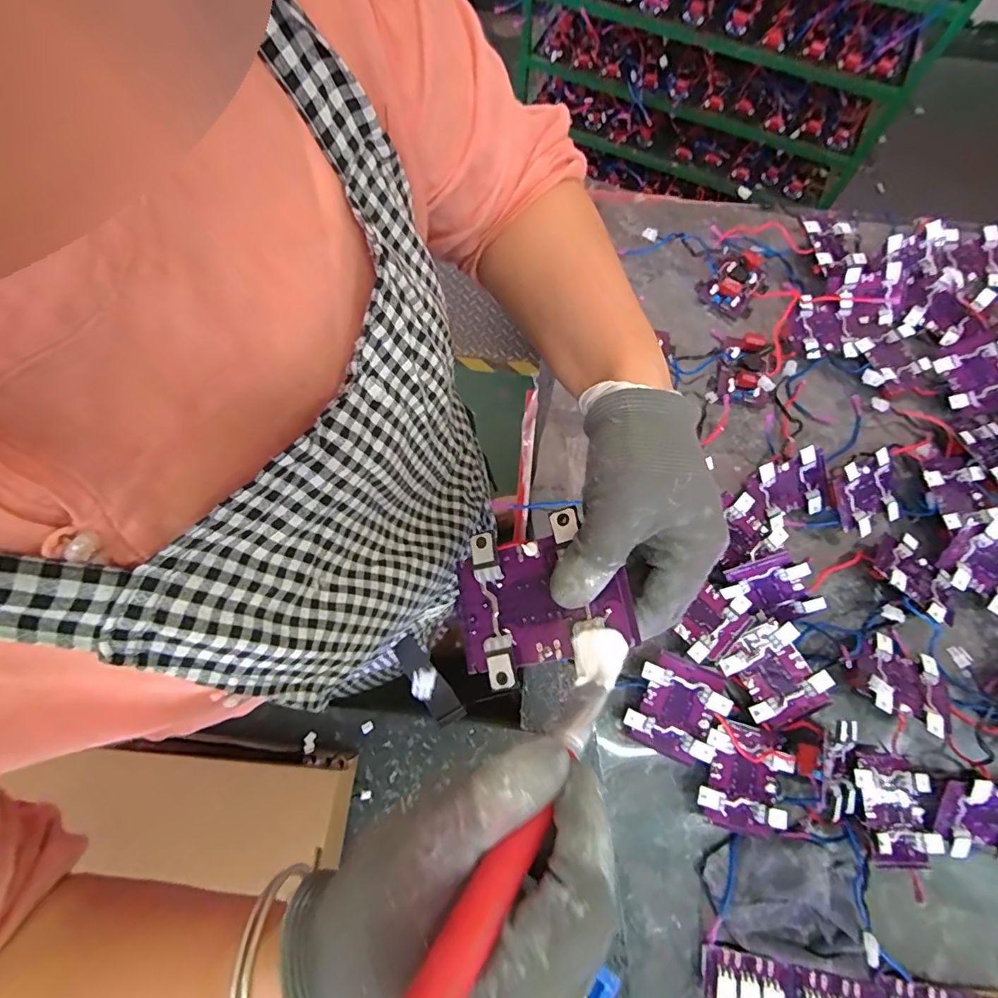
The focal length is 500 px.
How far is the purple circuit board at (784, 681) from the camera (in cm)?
52.4
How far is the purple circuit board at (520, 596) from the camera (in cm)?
27.0
